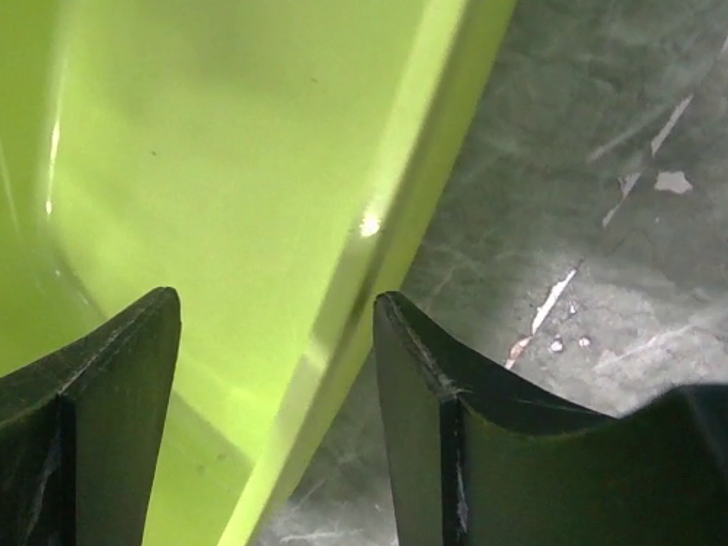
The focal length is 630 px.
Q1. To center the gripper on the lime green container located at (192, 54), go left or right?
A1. left

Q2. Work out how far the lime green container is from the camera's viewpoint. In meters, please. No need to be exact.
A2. 0.29

